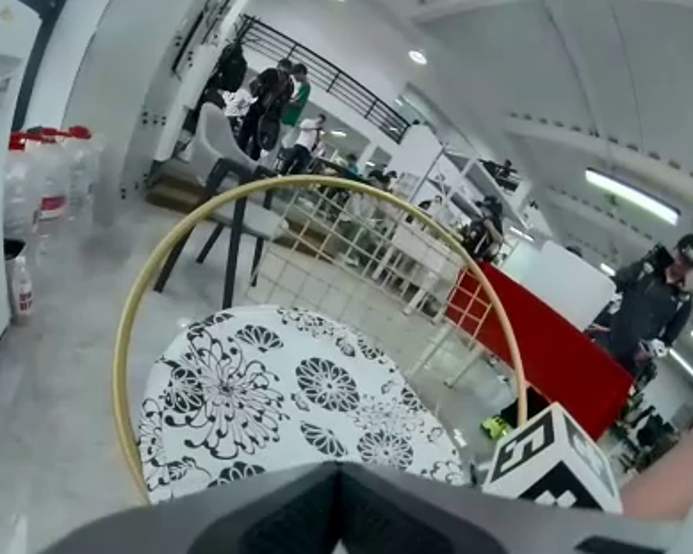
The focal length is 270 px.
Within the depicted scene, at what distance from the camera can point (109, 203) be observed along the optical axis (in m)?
1.271

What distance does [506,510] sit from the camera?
5.2cm

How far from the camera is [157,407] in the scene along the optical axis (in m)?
0.184

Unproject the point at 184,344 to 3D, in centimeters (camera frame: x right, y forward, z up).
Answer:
(-17.6, 25.9, -6.8)

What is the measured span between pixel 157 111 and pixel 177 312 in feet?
4.662

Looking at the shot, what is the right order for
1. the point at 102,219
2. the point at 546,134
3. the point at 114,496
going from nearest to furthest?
the point at 114,496 → the point at 102,219 → the point at 546,134

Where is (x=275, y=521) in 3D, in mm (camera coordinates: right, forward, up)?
(-20, 54, -66)

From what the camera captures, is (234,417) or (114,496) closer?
(234,417)

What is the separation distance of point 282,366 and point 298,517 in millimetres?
303

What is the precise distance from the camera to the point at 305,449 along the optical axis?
0.272m

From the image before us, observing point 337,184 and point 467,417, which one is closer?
point 337,184

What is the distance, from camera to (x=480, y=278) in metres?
0.454

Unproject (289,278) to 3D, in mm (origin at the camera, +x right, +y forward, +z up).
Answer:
(-421, 1991, -7)

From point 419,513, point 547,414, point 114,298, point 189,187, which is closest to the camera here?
point 419,513

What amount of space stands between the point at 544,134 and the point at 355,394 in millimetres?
4317

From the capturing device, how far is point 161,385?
204 mm

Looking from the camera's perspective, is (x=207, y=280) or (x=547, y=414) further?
(x=207, y=280)

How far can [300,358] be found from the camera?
379mm

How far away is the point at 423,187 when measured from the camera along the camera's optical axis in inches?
143.38

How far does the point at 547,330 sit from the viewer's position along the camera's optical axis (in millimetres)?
927

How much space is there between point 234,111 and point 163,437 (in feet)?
13.007

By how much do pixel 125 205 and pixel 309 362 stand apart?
1.897m

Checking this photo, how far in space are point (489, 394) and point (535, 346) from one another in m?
1.310
